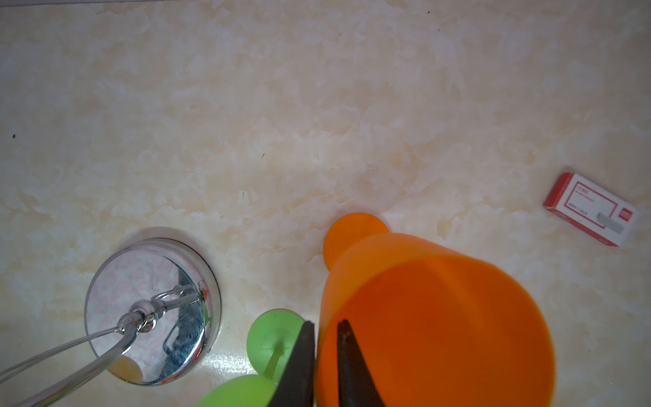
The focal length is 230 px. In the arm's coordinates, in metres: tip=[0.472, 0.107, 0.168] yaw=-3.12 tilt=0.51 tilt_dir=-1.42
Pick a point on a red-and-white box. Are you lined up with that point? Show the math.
Red-and-white box: pixel (592, 209)
Going straight down, the gripper lands at: (331, 261)
Error right in the picture ≈ 0.257 m
Error up in the picture ≈ 0.051 m
Picture right, in the arm's axes = (cos(yaw), sin(yaw)) = (cos(-3.12), sin(-3.12)) = (-1.000, -0.022)
Picture up, in the arm's axes = (-sin(yaw), cos(yaw)) = (0.022, -1.000)
Move = error right × picture right + error up × picture up = 0.257 × (-1.000, -0.022) + 0.051 × (0.022, -1.000) = (-0.256, -0.057) m
Goal = tip + move = (0.472, 0.107) + (-0.256, -0.057) = (0.216, 0.050) m
Distance to move = √((-0.256)² + (-0.057)²) = 0.262 m
Lined up (within 0.02 m)? 0.262 ≥ 0.02, so no
